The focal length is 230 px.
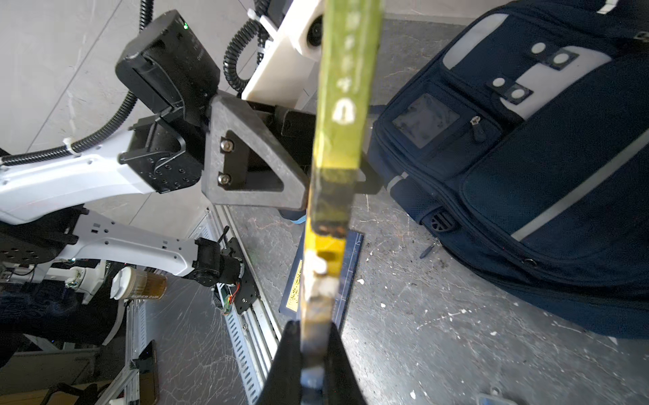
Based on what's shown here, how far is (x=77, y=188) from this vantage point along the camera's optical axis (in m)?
0.247

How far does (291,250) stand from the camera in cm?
52.8

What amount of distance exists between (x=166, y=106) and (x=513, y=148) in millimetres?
388

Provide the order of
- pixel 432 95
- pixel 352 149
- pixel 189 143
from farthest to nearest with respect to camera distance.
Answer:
pixel 432 95 → pixel 189 143 → pixel 352 149

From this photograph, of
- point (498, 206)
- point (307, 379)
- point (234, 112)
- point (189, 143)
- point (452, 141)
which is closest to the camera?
point (307, 379)

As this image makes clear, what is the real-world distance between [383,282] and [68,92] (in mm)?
764

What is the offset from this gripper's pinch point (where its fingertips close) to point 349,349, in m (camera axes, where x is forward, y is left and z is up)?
(0.288, -0.057, -0.181)

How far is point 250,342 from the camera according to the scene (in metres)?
0.496

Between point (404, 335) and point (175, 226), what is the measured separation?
76.3cm

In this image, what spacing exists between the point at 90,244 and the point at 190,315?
38.0cm

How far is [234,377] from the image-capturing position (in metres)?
0.487

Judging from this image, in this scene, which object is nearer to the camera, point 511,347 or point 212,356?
point 511,347

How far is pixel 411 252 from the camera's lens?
382 mm

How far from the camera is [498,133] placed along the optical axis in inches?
12.11

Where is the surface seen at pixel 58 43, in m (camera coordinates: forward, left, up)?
(0.464, 0.525, 0.305)

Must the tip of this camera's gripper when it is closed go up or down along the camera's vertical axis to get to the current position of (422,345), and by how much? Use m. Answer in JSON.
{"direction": "down", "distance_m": 0.143}

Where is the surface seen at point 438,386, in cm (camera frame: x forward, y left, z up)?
(30.5, -16.6, -23.1)

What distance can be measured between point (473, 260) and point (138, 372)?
89.5cm

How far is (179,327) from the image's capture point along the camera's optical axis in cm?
65.3

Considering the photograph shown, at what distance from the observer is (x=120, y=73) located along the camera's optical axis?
17.6cm

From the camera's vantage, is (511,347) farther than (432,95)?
No

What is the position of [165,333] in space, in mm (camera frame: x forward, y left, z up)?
(684, 451, -367)

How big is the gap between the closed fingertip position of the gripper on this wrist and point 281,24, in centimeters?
16.6

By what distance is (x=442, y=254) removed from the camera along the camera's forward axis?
1.166 feet

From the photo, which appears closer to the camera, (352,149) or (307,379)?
(352,149)

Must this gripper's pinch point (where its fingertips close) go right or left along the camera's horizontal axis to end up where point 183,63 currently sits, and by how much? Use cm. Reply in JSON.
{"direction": "left", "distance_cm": 10.9}
